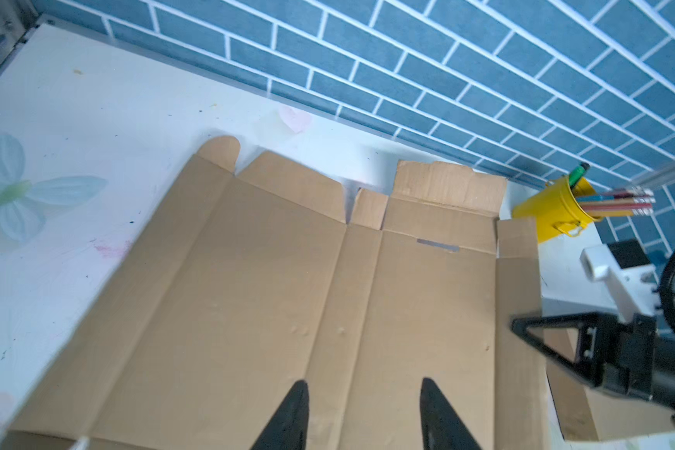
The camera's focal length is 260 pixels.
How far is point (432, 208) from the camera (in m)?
0.41
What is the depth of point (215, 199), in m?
0.33
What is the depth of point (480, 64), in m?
0.41
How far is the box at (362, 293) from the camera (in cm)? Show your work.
True size ≈ 48.8 cm
Edge pixels: (101, 293), (540, 293)
Size in pixels = 540 - 101 = 439 px
Distance from the camera = focal length * true size / size in pixels = 260 * 48.8 / 439 = 28.9 cm
